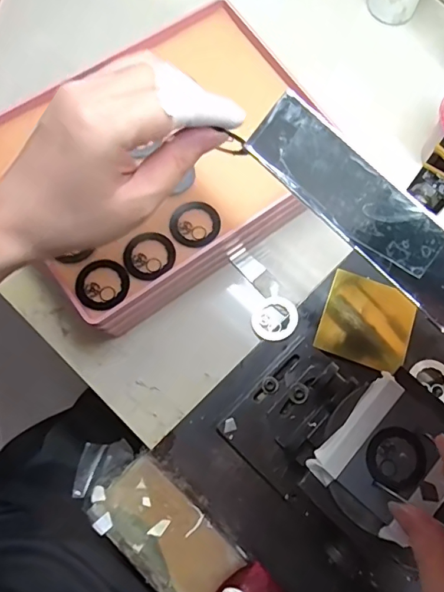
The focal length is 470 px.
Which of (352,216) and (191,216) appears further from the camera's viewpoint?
(191,216)

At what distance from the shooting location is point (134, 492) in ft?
1.159

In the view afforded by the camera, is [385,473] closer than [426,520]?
No

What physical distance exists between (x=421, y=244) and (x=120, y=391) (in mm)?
314

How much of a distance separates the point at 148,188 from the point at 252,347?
166 mm

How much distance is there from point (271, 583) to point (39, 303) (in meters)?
0.273

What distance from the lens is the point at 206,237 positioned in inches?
14.13

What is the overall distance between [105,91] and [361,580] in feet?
1.170

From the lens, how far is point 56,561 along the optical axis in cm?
35.7

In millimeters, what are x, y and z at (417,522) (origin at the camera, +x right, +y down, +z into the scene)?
(108, 124, 245)

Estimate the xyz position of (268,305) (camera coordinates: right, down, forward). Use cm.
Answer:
(4.1, 0.8, 39.4)

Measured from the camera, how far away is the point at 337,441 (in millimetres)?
289

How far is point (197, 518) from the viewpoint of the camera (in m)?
0.347

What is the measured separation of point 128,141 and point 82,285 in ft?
0.465

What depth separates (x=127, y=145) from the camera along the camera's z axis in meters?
0.240

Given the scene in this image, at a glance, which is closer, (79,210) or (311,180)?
(311,180)

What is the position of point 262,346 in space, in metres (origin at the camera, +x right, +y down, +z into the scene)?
(0.034, 0.041, 0.381)

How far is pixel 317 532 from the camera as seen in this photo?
1.102 ft

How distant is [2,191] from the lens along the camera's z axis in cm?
26.3

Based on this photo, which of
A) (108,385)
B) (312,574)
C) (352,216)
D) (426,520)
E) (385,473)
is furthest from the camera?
(108,385)

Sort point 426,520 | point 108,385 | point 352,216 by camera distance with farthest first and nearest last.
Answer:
point 108,385 > point 426,520 > point 352,216

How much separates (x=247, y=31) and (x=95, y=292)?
25.6 cm

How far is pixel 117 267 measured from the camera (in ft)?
1.165
